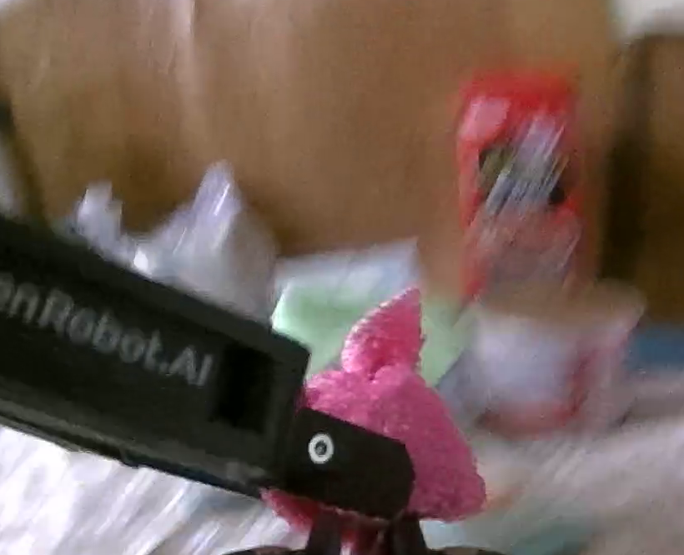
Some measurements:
**Question:** Depth difference? pixel (x=358, y=177) vs. the desk located at (x=45, y=498).
**Answer:** 35.2 cm.

**Question:** i need the depth for pixel (x=608, y=244)
**Answer:** 52.8 cm.

**Question:** Depth of pixel (x=384, y=104) from the viewer?
**Answer:** 58.7 cm.

**Question:** how far away is the desk located at (x=45, y=498) from pixel (x=608, y=244)
**Answer:** 48.7 cm.

**Question:** Say the depth of pixel (x=525, y=82).
**Answer:** 42.5 cm.

**Question:** Pixel (x=535, y=219) and pixel (x=668, y=393): which one is nearer to the camera?
**Answer:** Pixel (x=668, y=393).

**Question:** Distance from pixel (x=384, y=104) to pixel (x=525, y=82)?
**Answer:** 18.6 cm.

**Question:** Depth of pixel (x=87, y=119) from the viewer?
**Answer:** 71.0 cm.

